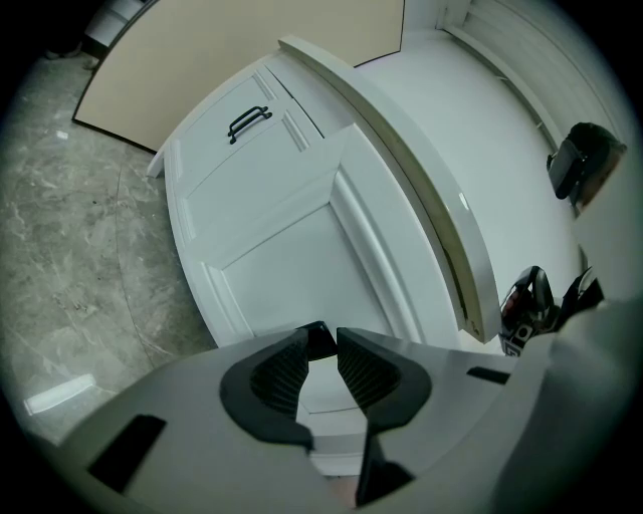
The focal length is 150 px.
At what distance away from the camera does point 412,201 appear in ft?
0.733

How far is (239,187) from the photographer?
29.6 centimetres

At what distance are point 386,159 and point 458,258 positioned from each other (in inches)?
8.19

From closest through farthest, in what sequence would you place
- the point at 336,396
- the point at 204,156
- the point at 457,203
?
the point at 457,203 → the point at 336,396 → the point at 204,156

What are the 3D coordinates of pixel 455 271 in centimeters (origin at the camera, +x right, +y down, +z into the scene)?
(23.4, 2.6, 21.2)

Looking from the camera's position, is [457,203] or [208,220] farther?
[208,220]

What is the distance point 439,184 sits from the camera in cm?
18.3

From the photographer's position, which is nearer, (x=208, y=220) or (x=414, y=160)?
(x=414, y=160)

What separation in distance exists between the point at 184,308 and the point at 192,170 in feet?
1.549

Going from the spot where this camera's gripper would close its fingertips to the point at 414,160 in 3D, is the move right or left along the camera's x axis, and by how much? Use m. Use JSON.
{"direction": "right", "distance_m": 0.138}

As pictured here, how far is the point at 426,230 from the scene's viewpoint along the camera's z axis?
223mm

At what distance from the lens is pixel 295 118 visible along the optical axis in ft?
0.854

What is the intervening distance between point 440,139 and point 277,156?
356 mm

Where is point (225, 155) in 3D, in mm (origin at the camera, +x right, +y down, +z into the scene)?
(-239, -256, 301)

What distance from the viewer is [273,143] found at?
0.901ft

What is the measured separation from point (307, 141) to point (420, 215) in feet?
0.835

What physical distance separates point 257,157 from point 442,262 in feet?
1.384

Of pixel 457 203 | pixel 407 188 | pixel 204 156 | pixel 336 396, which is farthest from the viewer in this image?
pixel 204 156

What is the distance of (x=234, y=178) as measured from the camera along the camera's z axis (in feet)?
0.980

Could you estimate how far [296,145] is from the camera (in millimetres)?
265

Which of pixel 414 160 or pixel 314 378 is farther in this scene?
pixel 314 378

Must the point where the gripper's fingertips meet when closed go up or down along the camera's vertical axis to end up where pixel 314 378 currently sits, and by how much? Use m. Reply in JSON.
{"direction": "down", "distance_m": 0.226}

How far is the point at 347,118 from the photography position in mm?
237

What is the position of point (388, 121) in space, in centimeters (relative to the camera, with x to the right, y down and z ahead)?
(11.2, -22.5, 19.0)

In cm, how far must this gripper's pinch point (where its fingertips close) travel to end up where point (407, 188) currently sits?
24.9

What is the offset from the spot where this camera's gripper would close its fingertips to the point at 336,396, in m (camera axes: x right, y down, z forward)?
(0.027, 0.277, 0.173)

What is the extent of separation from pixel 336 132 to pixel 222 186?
282mm
